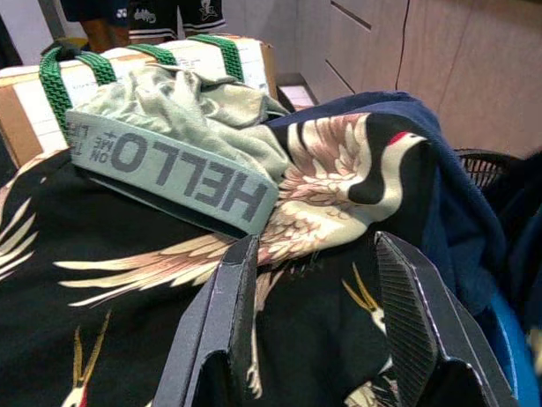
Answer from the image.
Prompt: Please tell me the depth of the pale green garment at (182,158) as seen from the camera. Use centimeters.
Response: Along the camera's viewing axis, the pale green garment at (182,158) is 18.2 cm out.

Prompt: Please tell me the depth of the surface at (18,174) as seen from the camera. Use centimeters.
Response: Along the camera's viewing axis, the surface at (18,174) is 19.9 cm out.

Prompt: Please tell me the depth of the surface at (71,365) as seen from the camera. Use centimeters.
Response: Along the camera's viewing axis, the surface at (71,365) is 14.0 cm out.

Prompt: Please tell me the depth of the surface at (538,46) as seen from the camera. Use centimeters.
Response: Along the camera's viewing axis, the surface at (538,46) is 52.9 cm out.

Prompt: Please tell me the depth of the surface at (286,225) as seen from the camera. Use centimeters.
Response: Along the camera's viewing axis, the surface at (286,225) is 18.9 cm out.

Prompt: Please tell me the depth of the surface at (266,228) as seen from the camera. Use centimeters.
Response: Along the camera's viewing axis, the surface at (266,228) is 19.0 cm out.

